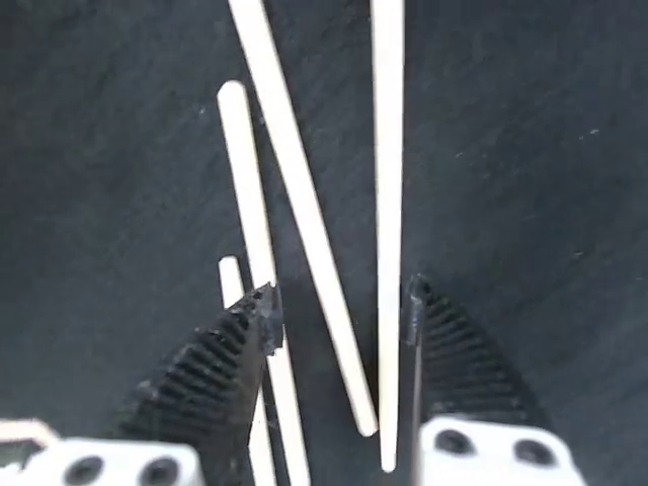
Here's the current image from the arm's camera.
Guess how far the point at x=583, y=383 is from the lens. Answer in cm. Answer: ~15.7 cm
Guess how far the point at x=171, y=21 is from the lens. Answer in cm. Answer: ~10.5 cm
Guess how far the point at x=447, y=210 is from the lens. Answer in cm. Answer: ~12.8 cm
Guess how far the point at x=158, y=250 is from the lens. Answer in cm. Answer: ~12.4 cm
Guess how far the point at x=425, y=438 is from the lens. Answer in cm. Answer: ~7.6 cm
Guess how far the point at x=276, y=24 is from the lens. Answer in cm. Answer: ~10.8 cm
